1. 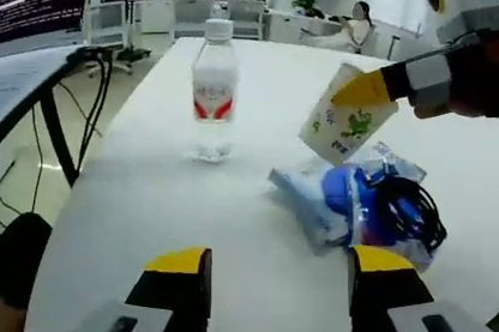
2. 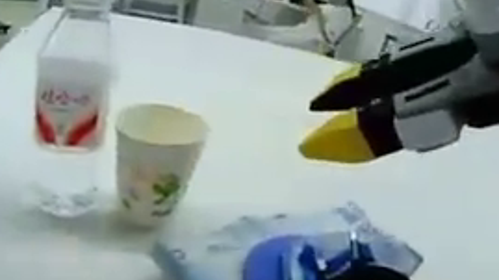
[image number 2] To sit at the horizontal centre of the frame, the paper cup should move right.
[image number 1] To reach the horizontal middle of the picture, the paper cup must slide left.
